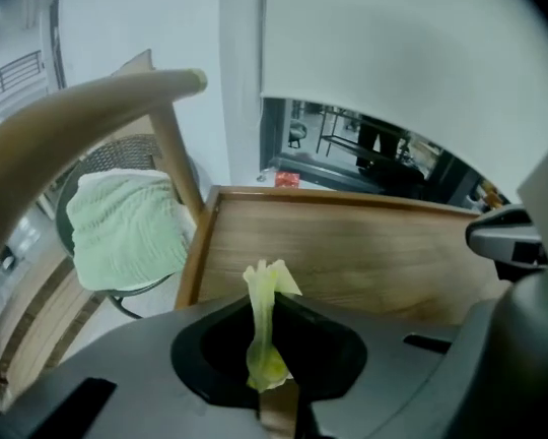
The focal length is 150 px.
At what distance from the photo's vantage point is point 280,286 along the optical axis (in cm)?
10.9

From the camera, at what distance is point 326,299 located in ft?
0.38

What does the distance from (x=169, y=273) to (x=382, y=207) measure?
17.97 inches

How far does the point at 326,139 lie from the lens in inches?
47.82

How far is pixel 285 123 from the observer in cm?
81.8

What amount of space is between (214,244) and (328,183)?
0.70 meters

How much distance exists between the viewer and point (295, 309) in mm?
78

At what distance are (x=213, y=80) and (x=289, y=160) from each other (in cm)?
52.9

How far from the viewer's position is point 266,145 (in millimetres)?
686

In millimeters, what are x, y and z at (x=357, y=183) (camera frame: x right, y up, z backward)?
(413, 176, -704)

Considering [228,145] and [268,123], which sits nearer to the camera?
[228,145]

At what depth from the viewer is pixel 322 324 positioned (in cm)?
6.1

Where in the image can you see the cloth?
(266, 301)

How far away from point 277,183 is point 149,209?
1.734 ft

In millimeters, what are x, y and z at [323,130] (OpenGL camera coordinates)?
(437, 767, -1206)

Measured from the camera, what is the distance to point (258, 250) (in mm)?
138

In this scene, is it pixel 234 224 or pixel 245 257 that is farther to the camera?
pixel 234 224

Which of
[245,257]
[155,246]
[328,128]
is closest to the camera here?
[245,257]
